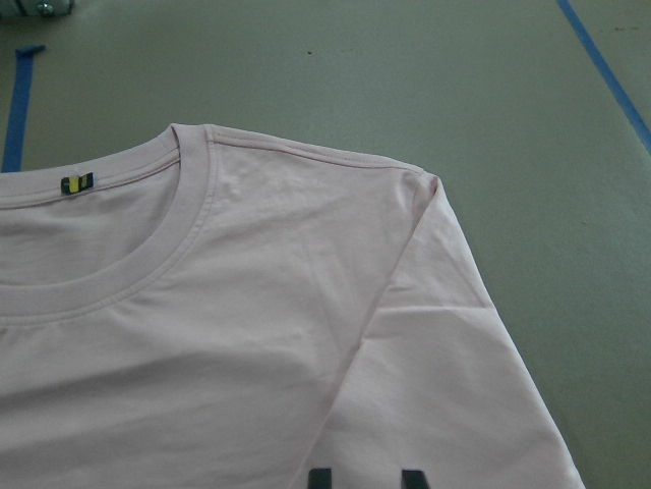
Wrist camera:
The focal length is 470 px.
- point <146, 349> camera depth: 0.23 metres
- far object point <441, 36> vs point <257, 220>: Point <441, 36>
- farther from viewpoint point <346, 371> vs point <579, 140>: Point <579, 140>
- measured depth of point <96, 421>: 0.21 metres
- point <454, 209> depth estimate: 0.28 metres
- direct distance point <96, 421>–point <346, 371>: 0.12 metres
- Euclidean distance point <579, 140> to point <146, 349>: 0.30 metres
- Distance (point <454, 209>, point <257, 220>): 0.12 metres
